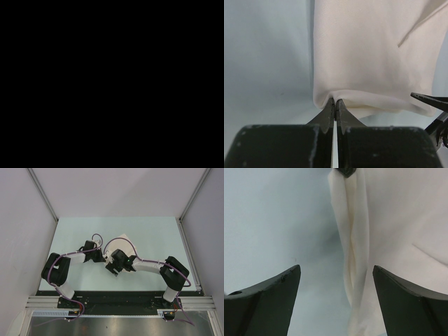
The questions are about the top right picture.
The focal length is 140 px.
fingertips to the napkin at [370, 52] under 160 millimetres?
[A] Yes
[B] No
A
